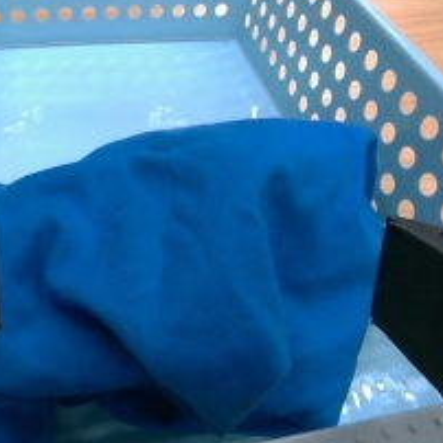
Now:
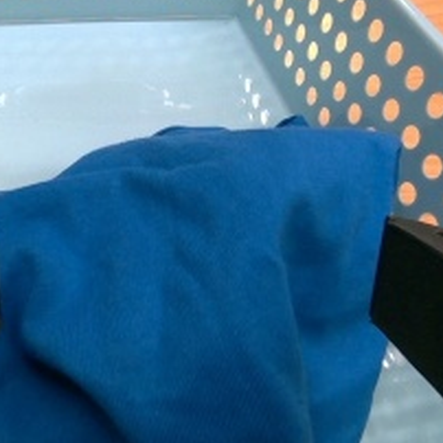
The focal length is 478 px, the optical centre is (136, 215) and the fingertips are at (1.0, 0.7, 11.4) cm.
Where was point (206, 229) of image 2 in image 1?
[199, 193]
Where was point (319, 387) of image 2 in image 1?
[303, 339]
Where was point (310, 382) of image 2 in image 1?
[291, 326]
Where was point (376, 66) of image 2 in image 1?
[356, 73]
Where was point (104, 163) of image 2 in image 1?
[114, 150]
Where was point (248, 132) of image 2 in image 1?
[237, 122]
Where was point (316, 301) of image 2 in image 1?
[298, 264]
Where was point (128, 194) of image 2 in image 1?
[134, 170]
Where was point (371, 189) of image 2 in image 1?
[344, 168]
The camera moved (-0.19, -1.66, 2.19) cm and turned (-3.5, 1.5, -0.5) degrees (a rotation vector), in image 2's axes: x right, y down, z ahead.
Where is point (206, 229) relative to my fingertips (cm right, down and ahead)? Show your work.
Match in image 1: (199, 193)
Lens distortion: small
Corrected for the turn = (199, 193) rotated by (3.5, -1.5, 0.5) degrees = (187, 164)
Disparity in y = 164 - 229 = -65 px
Pixels from centre = 164 - 215 = -51 px
Depth = (focal length · move down - pixels from centre · move ahead) / disparity = (478 · (-1.66) - (-51) · 2.19) / (-65) = (-793.48 - (-111.69)) / (-65) = -681.79 / (-65) = 10.5 cm
Right of the camera = (x - centre x) · depth / focal length = (206 - 136) · 10.5 / 478 = 1.5 cm
Down from the camera = (y - centre y) · depth / focal length = (229 - 215) · 10.5 / 478 = 0.3 cm
From the fingertips = (right, down, depth) - fingertips = (1.5, 0.3, 10.5) - (1.0, 0.7, 11.4) = (0.5, -0.4, -0.9) cm
If I closed now, would that point be between the fingertips? yes
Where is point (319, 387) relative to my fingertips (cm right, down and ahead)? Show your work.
Match in image 1: (303, 339)
Lens distortion: small
Corrected for the turn = (303, 339) rotated by (3.5, -1.5, 0.5) degrees = (286, 309)
Disparity in y = 309 - 387 = -78 px
Pixels from centre = 309 - 215 = 94 px
Depth = (focal length · move down - pixels from centre · move ahead) / disparity = (478 · (-1.66) - 94 · 2.19) / (-78) = (-793.48 - 205.86) / (-78) = -999.34 / (-78) = 12.8 cm
Right of the camera = (x - centre x) · depth / focal length = (319 - 136) · 12.8 / 478 = 4.9 cm
Down from the camera = (y - centre y) · depth / focal length = (387 - 215) · 12.8 / 478 = 4.6 cm
From the fingertips = (right, down, depth) - fingertips = (4.9, 4.6, 12.8) - (1.0, 0.7, 11.4) = (3.9, 3.9, 1.4) cm
If I closed now, would that point be between the fingertips? no
